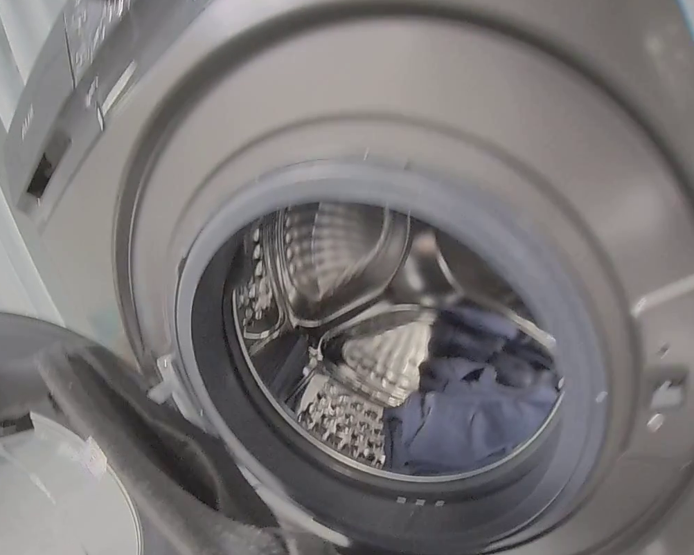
closer: point x=544, y=405 or point x=448, y=390:
point x=544, y=405
greater camera distance (point x=318, y=164, point x=188, y=309):
point x=188, y=309
viewer distance to point x=347, y=120 (millimeters):
178
camera range to point x=224, y=211 (millimeters):
215
